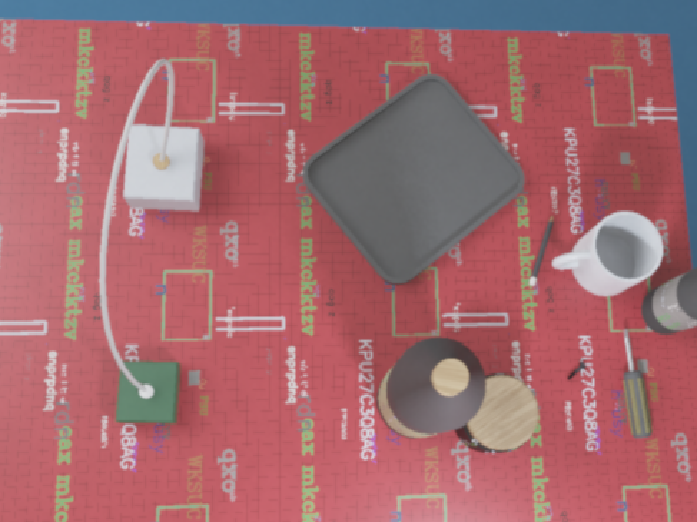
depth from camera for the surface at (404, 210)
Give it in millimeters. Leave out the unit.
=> 1115
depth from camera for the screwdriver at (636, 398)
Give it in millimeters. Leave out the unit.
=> 1055
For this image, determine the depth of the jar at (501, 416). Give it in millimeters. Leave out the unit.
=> 972
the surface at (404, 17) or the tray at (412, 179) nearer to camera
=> tray at (412, 179)
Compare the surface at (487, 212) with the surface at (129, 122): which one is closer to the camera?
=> surface at (129, 122)
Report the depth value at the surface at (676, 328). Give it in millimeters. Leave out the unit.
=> 1043
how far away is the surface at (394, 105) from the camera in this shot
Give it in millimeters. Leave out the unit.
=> 1144
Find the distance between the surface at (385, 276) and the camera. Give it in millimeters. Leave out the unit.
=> 1090
